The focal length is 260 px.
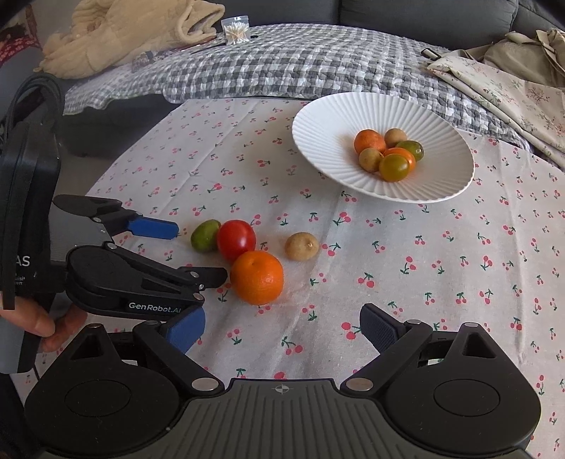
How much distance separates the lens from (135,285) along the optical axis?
5.14 inches

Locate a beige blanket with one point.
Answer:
[123, 31]

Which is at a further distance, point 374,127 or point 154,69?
point 154,69

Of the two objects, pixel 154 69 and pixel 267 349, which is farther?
pixel 154 69

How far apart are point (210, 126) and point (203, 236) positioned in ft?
0.825

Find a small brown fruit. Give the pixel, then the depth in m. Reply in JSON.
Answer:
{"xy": [302, 246], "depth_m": 0.219}

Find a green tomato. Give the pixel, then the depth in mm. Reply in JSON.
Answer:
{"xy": [204, 235], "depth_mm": 240}

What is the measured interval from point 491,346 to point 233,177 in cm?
30.6

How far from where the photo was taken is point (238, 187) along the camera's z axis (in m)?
0.302

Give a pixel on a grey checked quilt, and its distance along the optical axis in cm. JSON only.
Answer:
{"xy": [282, 67], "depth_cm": 40.5}

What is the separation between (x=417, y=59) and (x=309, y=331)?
57.0cm

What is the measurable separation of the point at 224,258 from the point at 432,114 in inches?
12.88

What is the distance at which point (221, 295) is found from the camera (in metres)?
0.224

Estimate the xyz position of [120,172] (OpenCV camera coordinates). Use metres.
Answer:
(-0.268, -0.118, 0.362)

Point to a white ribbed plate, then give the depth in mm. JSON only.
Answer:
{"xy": [325, 141], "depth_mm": 288}

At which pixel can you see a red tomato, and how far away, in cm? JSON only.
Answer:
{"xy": [235, 240], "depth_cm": 22.3}

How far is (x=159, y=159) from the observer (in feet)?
1.185

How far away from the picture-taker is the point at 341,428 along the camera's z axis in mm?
43

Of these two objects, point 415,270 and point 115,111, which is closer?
point 415,270

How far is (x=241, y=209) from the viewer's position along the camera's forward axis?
28.1 cm

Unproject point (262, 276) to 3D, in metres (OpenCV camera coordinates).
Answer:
(-0.015, 0.024, 0.193)

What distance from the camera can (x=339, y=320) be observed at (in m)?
0.197

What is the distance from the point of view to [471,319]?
6.94 inches
